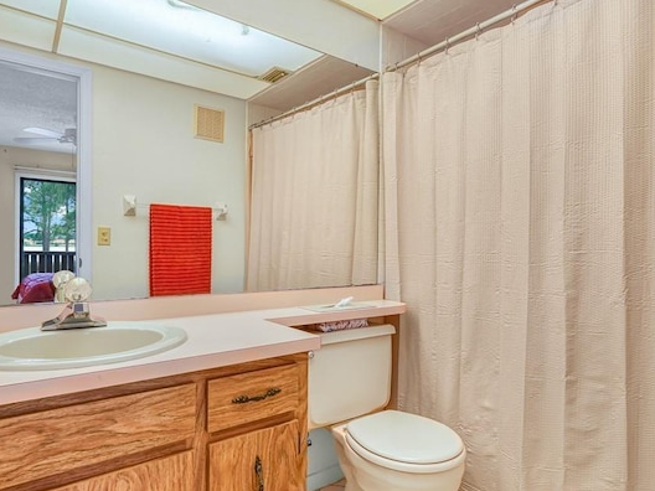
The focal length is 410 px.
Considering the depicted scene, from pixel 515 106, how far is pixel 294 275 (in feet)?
3.63

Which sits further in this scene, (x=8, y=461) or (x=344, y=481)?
(x=344, y=481)

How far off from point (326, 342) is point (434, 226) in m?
0.69

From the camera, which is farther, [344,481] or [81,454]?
[344,481]

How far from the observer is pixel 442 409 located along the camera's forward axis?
1720mm

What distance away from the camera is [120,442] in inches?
35.0

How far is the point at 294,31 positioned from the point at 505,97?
942 mm

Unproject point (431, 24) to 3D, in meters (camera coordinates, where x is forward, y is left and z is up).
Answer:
(2.04, -0.51, 1.08)

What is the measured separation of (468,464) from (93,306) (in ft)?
4.97

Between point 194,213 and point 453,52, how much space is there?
1.24 m

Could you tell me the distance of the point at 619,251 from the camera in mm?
1214

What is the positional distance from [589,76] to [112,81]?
1562mm

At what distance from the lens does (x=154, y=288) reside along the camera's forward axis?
147 cm

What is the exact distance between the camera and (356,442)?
4.65ft

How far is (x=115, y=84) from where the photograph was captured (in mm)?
1440

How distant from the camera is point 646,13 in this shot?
1.18 meters

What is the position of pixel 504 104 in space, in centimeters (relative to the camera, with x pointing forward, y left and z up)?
(153, -66, 52)

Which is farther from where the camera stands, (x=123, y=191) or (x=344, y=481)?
(x=344, y=481)

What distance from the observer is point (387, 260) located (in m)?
1.97

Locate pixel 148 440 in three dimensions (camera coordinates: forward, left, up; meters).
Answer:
(0.92, 0.40, -0.44)

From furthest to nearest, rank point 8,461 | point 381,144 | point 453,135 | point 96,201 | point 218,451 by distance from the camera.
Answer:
point 381,144
point 453,135
point 96,201
point 218,451
point 8,461

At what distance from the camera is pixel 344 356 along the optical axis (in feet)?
5.43

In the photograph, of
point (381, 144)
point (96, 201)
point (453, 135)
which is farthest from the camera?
point (381, 144)
